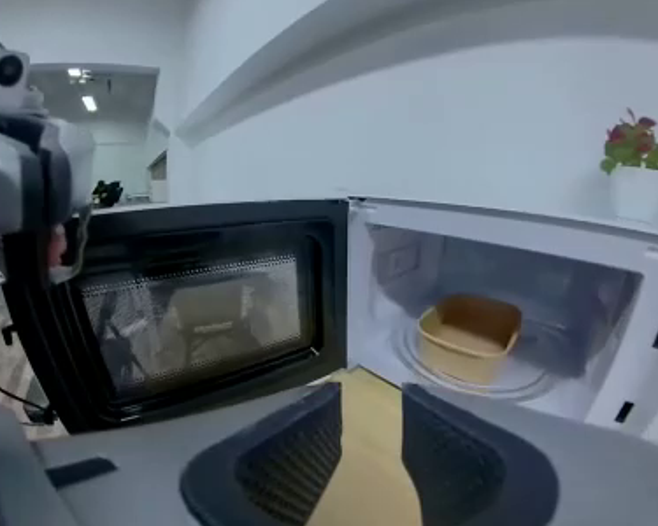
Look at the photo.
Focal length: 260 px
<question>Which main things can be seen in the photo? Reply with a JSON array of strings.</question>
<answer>["microwave", "open-topped box", "glass turntable", "potted plant", "gripper fingers", "ceiling light"]</answer>
<question>Find the depth of the container at <471, 326>. Answer in inches. Leave out the unit.</question>
<answer>14.5</answer>
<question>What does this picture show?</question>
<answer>A gripper faces an open microwave with a tan open-topped box on its turntable, and a potted plant sits on top of the microwave.</answer>
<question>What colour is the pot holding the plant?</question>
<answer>White</answer>
<question>Checking: how far is the spot at pixel <451, 476> from my camera right now in inches? Leave out the unit.</question>
<answer>2.6</answer>
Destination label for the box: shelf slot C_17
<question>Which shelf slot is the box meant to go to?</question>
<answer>The box is meant to go to shelf slot C_17.</answer>
<question>Looking at this photo, what's the depth of the spot at pixel <179, 290> in inches? Leave out the unit.</question>
<answer>9.7</answer>
